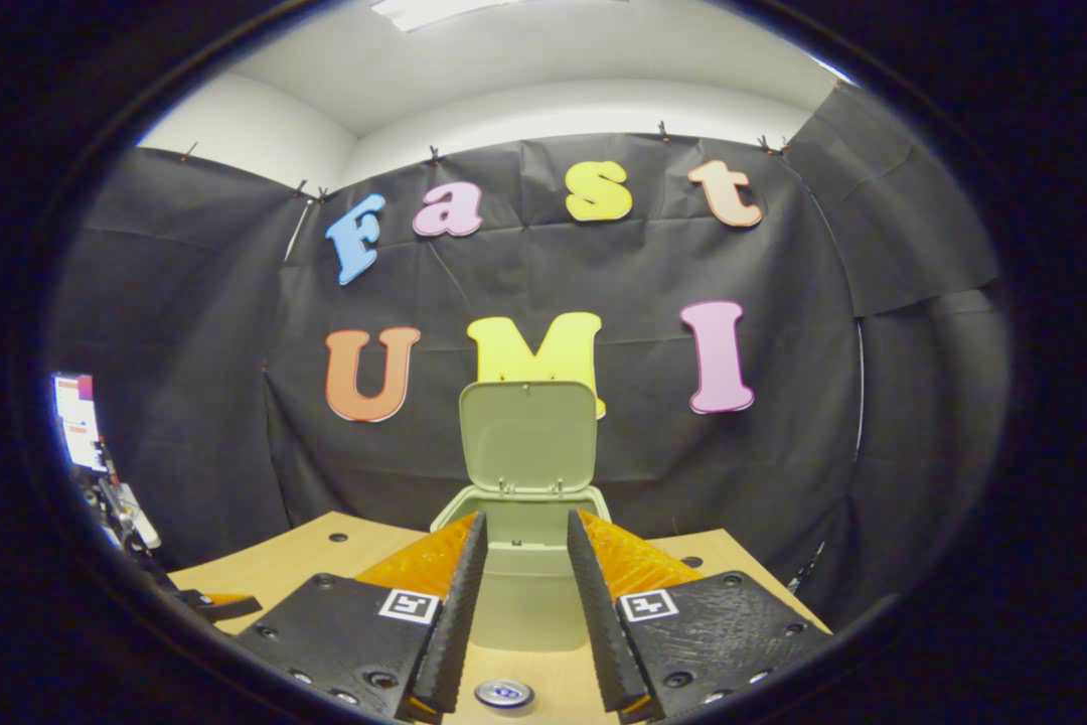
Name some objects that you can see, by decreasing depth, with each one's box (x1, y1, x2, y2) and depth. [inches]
- blue letter: [326, 193, 385, 285]; 35.7 in
- purple letter: [413, 182, 482, 237]; 34.9 in
- orange letter: [326, 327, 420, 422]; 32.8 in
- yellow letter: [467, 312, 601, 398]; 31.6 in
- yellow letter: [565, 161, 633, 222]; 31.4 in
- purple letter: [680, 301, 754, 414]; 26.3 in
- orange letter: [687, 160, 762, 227]; 26.2 in
- green trash bin: [431, 381, 610, 651]; 18.2 in

